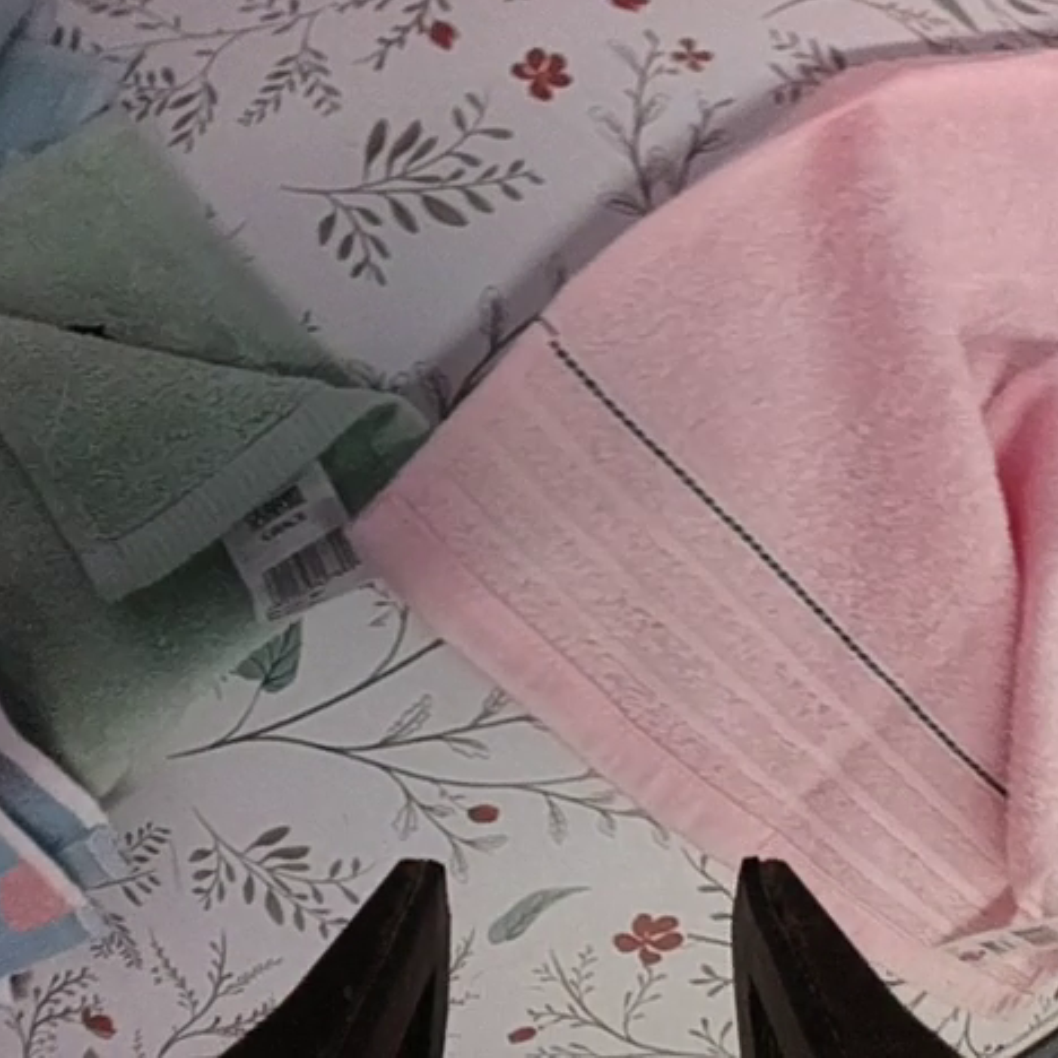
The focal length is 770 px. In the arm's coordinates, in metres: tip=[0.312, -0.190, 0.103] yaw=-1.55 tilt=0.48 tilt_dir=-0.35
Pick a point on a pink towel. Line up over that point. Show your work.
Pink towel: at (937, 408)
Going straight down, the gripper lands at: (522, 705)
Error right in the image ≈ 0.119 m
Error up in the image ≈ 0.079 m
Image right, in the arm's axes = (cos(yaw), sin(yaw)) = (cos(-1.55), sin(-1.55)) = (0.021, -1.000)
Image up, in the arm's axes = (-sin(yaw), cos(yaw)) = (1.000, 0.021)
Move = error right * image right + error up * image up = 0.119 * (0.021, -1.000) + 0.079 * (1.000, 0.021) = (0.081, -0.117) m
Goal = tip + move = (0.312, -0.190) + (0.081, -0.117) = (0.393, -0.307) m
Length of the move = sqrt(0.081^2 + (-0.117)^2) = 0.142 m
Already lined up (within 0.02 m)? 0.142 >= 0.02, so no
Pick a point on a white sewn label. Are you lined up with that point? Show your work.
White sewn label: at (292, 554)
Going straight down, the gripper lands at: (522, 705)
Error right in the image ≈ -0.054 m
Error up in the image ≈ 0.041 m
Image right, in the arm's axes = (cos(yaw), sin(yaw)) = (cos(-1.55), sin(-1.55)) = (0.021, -1.000)
Image up, in the arm's axes = (-sin(yaw), cos(yaw)) = (1.000, 0.021)
Move = error right * image right + error up * image up = -0.054 * (0.021, -1.000) + 0.041 * (1.000, 0.021) = (0.040, 0.055) m
Goal = tip + move = (0.312, -0.190) + (0.040, 0.055) = (0.352, -0.135) m
Length of the move = sqrt(0.040^2 + 0.055^2) = 0.068 m
Lined up (within 0.02 m)? 0.068 >= 0.02, so no
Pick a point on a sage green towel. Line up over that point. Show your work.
Sage green towel: at (66, 471)
Going straight down, the gripper lands at: (522, 705)
Error right in the image ≈ -0.105 m
Error up in the image ≈ 0.060 m
Image right, in the arm's axes = (cos(yaw), sin(yaw)) = (cos(-1.55), sin(-1.55)) = (0.021, -1.000)
Image up, in the arm's axes = (-sin(yaw), cos(yaw)) = (1.000, 0.021)
Move = error right * image right + error up * image up = -0.105 * (0.021, -1.000) + 0.060 * (1.000, 0.021) = (0.058, 0.106) m
Goal = tip + move = (0.312, -0.190) + (0.058, 0.106) = (0.370, -0.084) m
Length of the move = sqrt(0.058^2 + 0.106^2) = 0.121 m
Already lined up (within 0.02 m)? 0.121 >= 0.02, so no
